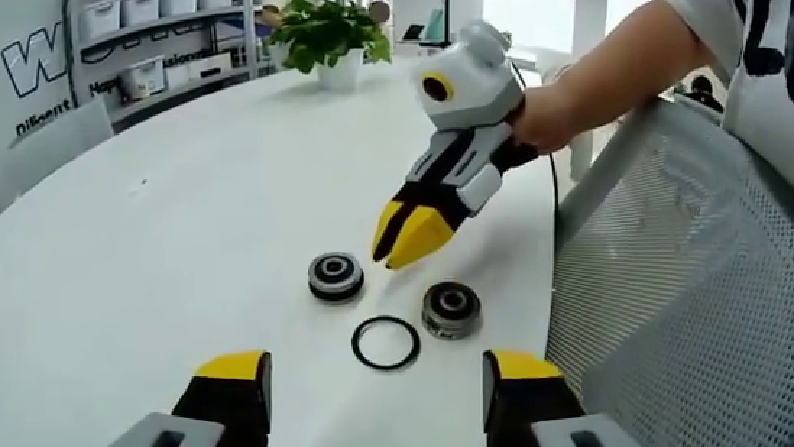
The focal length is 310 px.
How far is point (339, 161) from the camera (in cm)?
43.4
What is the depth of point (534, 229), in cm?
30.8
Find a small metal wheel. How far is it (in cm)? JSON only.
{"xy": [336, 275], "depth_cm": 22.4}
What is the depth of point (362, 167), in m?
0.418
